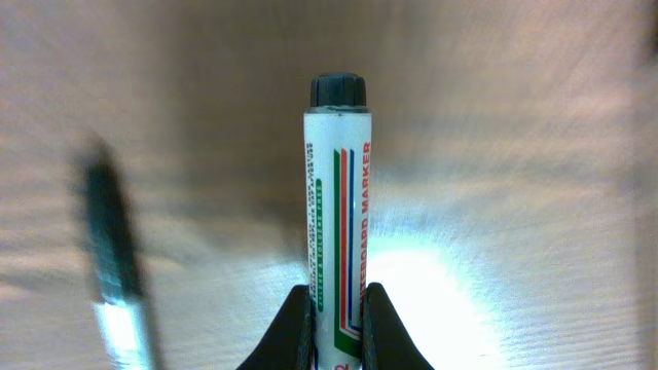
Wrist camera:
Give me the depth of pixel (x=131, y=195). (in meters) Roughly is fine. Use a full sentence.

Measured from the camera, pixel (x=131, y=195) is 0.12 m away.

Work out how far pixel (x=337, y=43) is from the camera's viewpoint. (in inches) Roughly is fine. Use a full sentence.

The camera sees pixel (x=337, y=43) at a depth of 4 in.

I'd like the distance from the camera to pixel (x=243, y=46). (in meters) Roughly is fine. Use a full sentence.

The distance between the lens and pixel (x=243, y=46) is 0.11 m.

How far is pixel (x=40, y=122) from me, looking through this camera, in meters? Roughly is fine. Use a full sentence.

Pixel (x=40, y=122) is at a depth of 0.11 m.

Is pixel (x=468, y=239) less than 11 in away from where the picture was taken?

yes

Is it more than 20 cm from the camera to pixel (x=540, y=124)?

no

